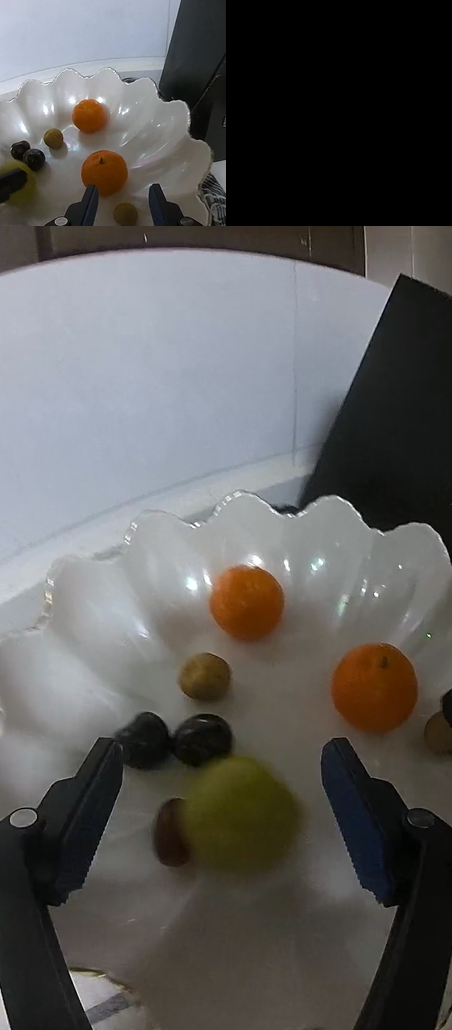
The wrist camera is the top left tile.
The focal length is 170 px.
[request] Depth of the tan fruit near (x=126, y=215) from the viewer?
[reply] The tan fruit near (x=126, y=215) sits about 5.3 inches away.
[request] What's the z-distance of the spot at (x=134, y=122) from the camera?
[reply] It's 8.6 inches away.
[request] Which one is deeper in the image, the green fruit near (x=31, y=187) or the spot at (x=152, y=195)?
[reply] Probably the green fruit near (x=31, y=187).
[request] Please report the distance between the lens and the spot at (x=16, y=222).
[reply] That's 5.6 inches.
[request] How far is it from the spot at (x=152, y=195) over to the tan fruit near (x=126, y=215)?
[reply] I get 2.0 inches.
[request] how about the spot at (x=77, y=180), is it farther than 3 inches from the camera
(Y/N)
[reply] Y
